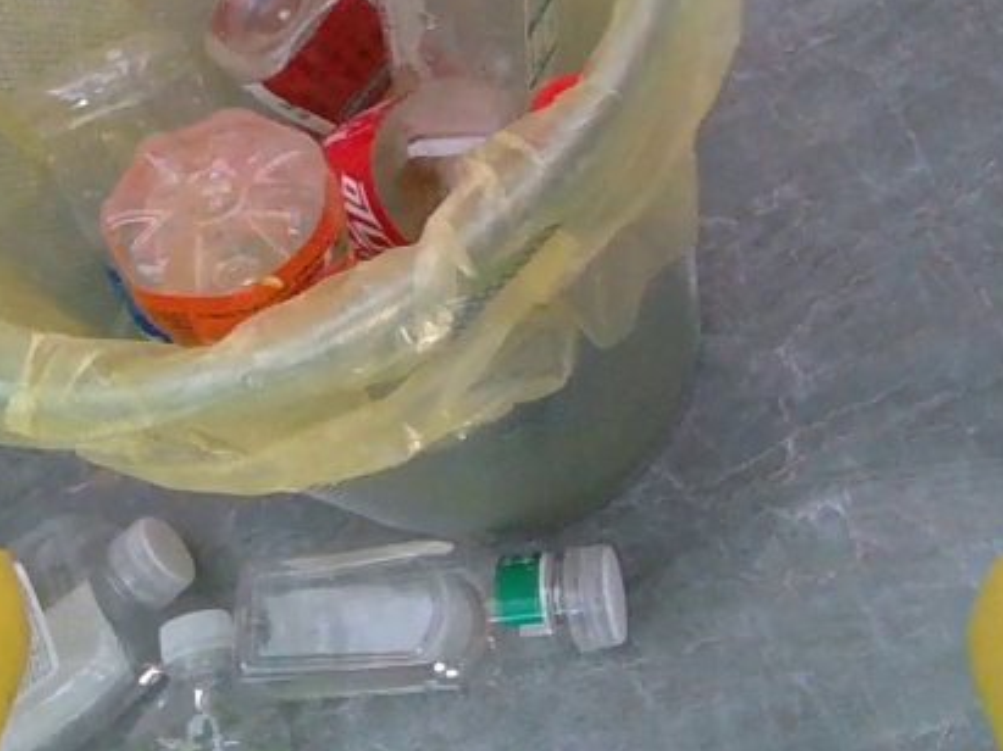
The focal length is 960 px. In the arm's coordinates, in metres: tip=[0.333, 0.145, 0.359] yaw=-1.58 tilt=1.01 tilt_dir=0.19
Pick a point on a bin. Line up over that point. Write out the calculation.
Bin: at (657, 28)
Going straight down, the gripper lands at: (762, 739)
Error right in the picture ≈ 0.016 m (as if seen from straight overhead; perspective puts the point's pixel left of the landing spot)
Error up in the picture ≈ 0.126 m
Picture right, in the arm's axes = (cos(yaw), sin(yaw)) = (cos(-1.58), sin(-1.58)) = (-0.009, -1.000)
Picture up, in the arm's axes = (-sin(yaw), cos(yaw)) = (1.000, -0.009)
Move = error right × picture right + error up × picture up = 0.016 × (-0.009, -1.000) + 0.126 × (1.000, -0.009) = (0.126, -0.017) m
Target = tip + move = (0.333, 0.145) + (0.126, -0.017) = (0.459, 0.128) m
Length of the move = √(0.126² + (-0.017)²) = 0.127 m
Lined up before moving (within 0.02 m)? 0.127 ≥ 0.02, so no
